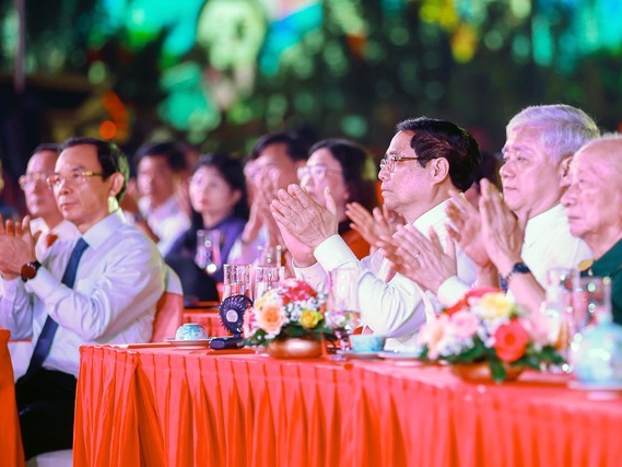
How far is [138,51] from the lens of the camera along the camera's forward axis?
904 inches

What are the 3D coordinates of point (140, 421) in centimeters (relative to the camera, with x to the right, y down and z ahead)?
(-52, 57, 667)

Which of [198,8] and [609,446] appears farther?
[198,8]

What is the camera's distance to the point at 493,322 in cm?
467

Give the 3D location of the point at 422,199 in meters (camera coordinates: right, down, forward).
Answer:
(0.35, -0.11, 6.83)

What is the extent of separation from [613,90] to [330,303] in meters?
14.9

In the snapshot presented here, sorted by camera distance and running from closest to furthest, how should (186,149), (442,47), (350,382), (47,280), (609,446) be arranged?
(609,446)
(350,382)
(47,280)
(186,149)
(442,47)

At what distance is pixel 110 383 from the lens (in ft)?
22.1

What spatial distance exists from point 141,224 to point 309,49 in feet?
32.6

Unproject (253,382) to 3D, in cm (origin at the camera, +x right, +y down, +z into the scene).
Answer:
(-15, 39, 584)

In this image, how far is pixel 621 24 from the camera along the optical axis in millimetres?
20400

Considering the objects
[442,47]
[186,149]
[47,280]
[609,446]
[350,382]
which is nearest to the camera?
[609,446]

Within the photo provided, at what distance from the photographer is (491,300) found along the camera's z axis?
471cm

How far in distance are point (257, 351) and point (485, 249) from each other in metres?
0.96

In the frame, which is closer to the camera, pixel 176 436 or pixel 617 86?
pixel 176 436

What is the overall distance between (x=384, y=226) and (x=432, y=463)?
4.56 ft

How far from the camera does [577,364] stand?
179 inches

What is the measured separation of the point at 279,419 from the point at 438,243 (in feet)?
2.15

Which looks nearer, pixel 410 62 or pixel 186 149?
pixel 186 149

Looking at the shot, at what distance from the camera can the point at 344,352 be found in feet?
19.4

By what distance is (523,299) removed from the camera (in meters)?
5.35

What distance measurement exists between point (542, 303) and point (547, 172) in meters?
1.67

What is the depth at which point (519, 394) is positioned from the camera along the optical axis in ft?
14.8
